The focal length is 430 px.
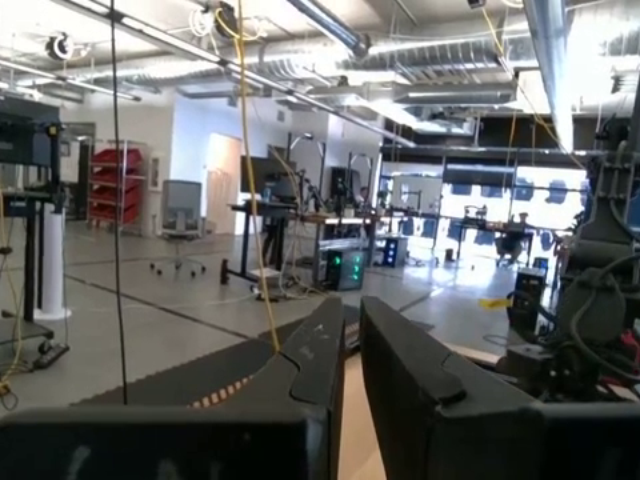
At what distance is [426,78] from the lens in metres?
4.89

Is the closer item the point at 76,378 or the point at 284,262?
the point at 76,378

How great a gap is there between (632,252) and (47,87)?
22.611 feet

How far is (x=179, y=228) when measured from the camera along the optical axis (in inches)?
188.05

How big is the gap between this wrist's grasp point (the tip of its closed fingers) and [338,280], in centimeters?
460.8

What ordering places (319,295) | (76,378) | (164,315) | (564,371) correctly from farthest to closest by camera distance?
(319,295) > (164,315) > (76,378) > (564,371)

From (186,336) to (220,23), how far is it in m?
3.19

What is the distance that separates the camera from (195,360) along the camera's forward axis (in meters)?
2.61

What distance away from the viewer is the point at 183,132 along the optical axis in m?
6.02

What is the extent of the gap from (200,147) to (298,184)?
86.41 inches

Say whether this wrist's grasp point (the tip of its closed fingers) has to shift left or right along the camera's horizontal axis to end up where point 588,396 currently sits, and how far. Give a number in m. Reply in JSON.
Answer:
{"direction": "right", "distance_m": 0.294}

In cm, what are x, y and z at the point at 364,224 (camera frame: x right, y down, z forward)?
(55.2, -18.9, 537.3)

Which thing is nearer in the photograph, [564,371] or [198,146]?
[564,371]

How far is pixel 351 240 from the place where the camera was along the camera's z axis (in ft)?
16.61

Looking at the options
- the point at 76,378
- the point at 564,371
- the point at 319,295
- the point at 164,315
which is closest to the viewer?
the point at 564,371

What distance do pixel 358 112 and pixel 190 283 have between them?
316.5 cm

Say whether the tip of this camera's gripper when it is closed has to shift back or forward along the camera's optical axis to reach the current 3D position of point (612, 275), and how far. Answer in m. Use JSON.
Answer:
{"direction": "forward", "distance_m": 0.387}

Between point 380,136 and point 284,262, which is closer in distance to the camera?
point 284,262

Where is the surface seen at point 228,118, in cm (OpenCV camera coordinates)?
(-128.9, -171.9, 608.3)

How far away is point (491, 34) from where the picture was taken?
12.889 ft

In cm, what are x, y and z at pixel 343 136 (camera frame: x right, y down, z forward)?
(31.2, -139.1, 583.2)

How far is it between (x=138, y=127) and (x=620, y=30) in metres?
5.65

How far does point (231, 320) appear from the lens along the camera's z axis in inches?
133.91

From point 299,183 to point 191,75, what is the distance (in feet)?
7.71

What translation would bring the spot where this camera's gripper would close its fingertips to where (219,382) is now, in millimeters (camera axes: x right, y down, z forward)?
(-566, 764, 2255)

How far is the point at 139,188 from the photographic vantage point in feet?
20.22

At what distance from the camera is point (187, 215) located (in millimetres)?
4798
